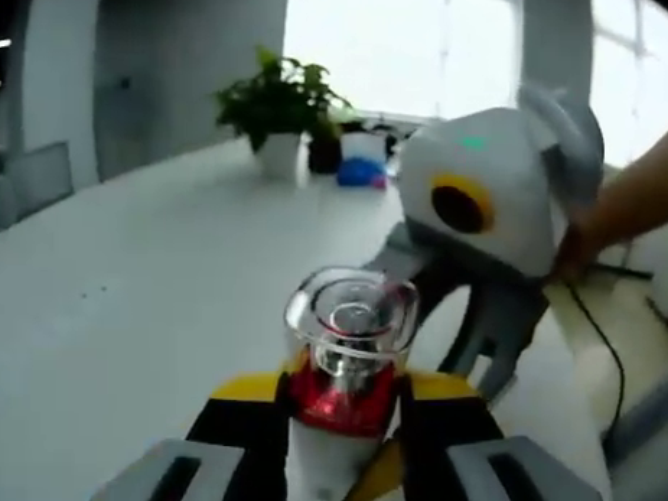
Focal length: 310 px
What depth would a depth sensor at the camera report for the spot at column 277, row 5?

Approximately 1693 millimeters

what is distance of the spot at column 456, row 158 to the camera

Approximately 96 millimeters

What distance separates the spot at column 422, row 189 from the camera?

Approximately 114 millimeters

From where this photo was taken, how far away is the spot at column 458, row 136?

Approximately 99 millimeters

